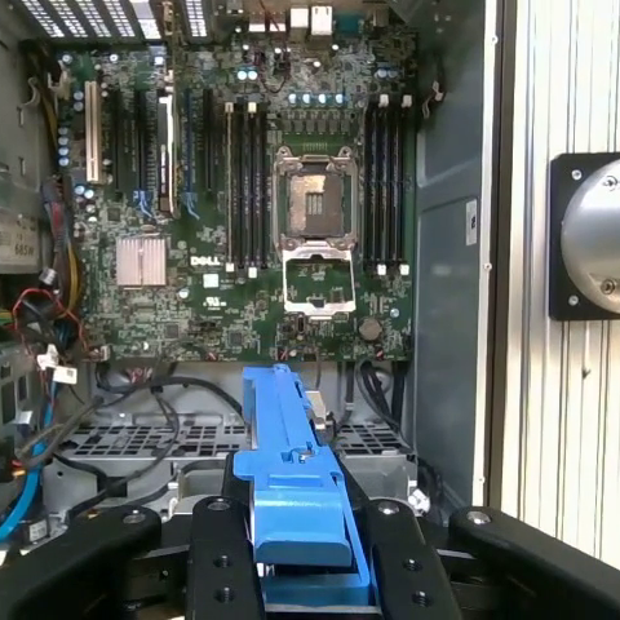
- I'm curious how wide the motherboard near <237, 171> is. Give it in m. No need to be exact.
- About 0.31 m.
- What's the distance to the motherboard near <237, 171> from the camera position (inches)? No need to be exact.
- About 18 in.
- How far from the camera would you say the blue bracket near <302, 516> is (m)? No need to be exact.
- About 0.11 m.
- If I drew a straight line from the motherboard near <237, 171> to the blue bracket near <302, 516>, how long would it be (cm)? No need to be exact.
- About 39 cm.
